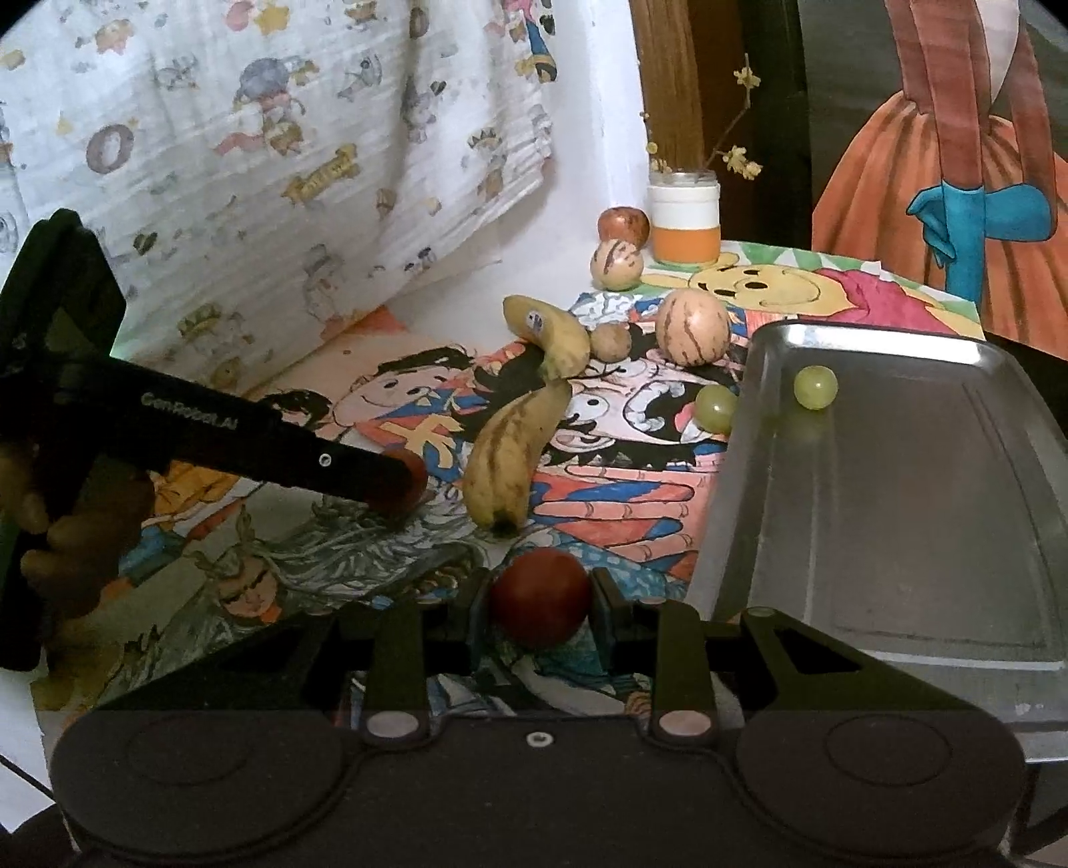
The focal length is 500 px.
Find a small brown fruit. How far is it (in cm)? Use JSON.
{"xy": [611, 341], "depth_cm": 32.2}
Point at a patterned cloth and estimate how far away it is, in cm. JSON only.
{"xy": [268, 167], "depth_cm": 27.4}
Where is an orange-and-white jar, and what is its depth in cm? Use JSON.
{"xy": [686, 226], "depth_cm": 48.4}
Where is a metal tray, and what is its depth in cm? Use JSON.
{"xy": [902, 535], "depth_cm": 17.0}
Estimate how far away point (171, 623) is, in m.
0.18
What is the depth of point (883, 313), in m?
0.36
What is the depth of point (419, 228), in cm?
40.6
